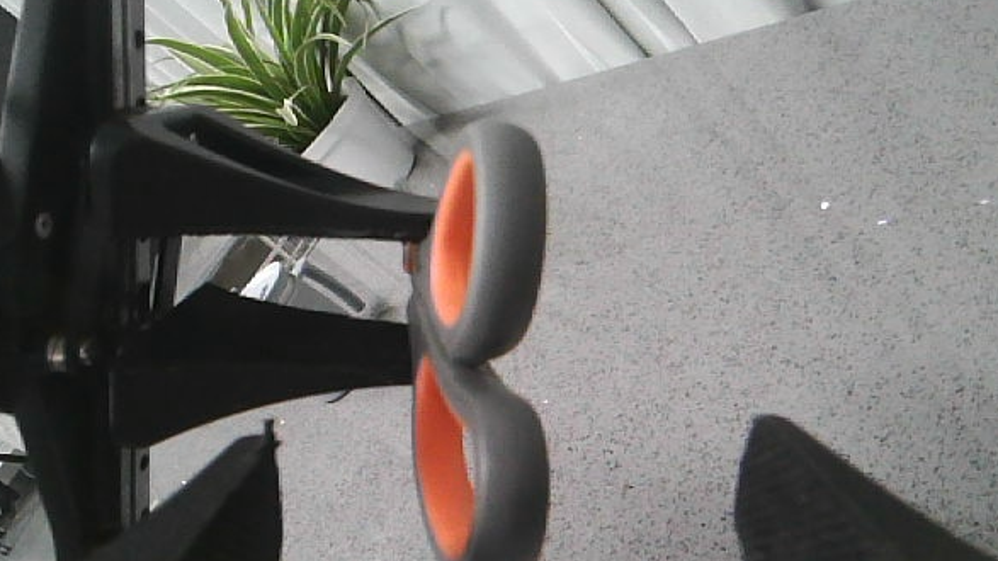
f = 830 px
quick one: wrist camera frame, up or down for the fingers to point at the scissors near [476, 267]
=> Up.
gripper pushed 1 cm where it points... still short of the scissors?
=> Yes.
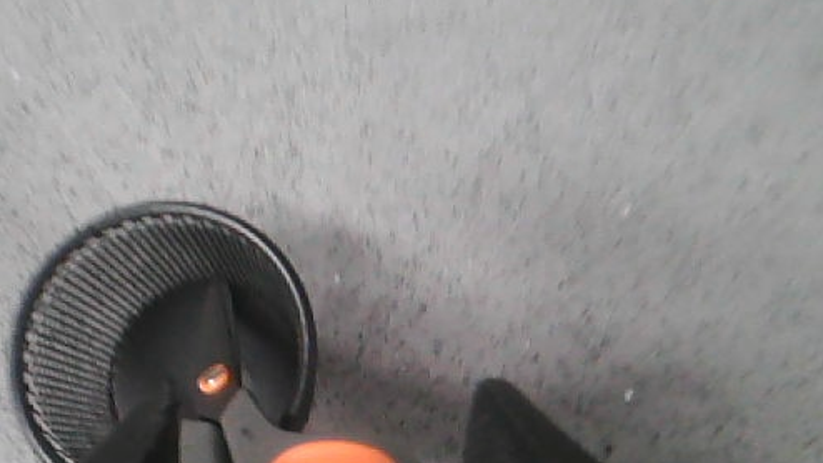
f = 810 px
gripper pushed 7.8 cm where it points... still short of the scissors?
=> Yes.
